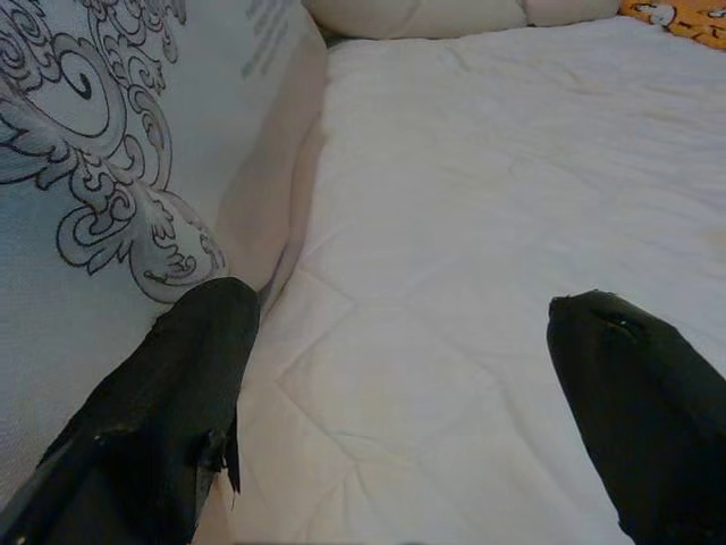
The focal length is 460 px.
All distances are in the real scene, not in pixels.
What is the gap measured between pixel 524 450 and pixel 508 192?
0.298 metres

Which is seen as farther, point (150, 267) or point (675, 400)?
point (150, 267)

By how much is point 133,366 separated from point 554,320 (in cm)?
8.2

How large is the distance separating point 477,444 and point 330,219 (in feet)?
0.872

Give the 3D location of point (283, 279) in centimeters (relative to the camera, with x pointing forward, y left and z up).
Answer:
(38.5, 6.8, -0.4)

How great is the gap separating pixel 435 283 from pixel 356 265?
0.070m

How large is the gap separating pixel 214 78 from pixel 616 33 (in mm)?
915

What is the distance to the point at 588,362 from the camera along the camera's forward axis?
86mm

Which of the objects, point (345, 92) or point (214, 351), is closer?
point (214, 351)

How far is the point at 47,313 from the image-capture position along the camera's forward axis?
159 millimetres

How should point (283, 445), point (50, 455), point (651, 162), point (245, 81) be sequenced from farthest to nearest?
1. point (651, 162)
2. point (245, 81)
3. point (283, 445)
4. point (50, 455)

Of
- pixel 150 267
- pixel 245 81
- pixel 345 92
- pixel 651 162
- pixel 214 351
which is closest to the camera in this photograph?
pixel 214 351

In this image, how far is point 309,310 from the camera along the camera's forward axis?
365 mm

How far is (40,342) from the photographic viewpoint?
155 millimetres

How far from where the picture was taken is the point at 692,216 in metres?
0.439

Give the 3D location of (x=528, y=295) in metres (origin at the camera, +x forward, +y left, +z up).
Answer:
(0.365, -0.127, -0.016)

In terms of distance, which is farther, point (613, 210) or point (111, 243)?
point (613, 210)

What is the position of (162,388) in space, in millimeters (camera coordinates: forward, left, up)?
(64, 28, -15)

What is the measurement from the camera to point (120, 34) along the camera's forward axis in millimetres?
236

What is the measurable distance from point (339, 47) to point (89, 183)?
34.91 inches

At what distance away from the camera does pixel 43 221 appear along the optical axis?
0.515 feet

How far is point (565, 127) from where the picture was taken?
24.08 inches

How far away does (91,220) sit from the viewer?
0.177 metres
